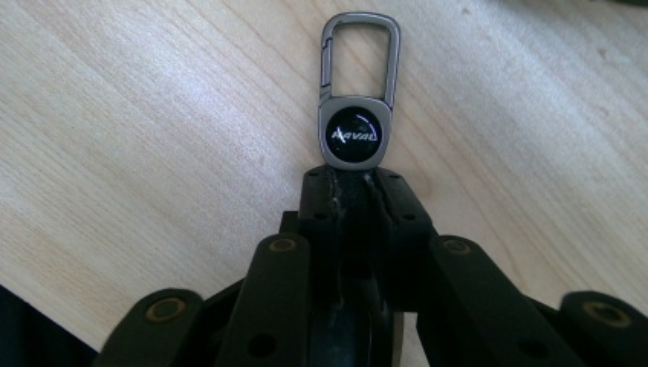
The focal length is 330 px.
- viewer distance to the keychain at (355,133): 8.1 cm
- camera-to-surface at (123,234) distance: 11.6 cm
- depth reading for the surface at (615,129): 9.7 cm
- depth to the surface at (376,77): 9.7 cm
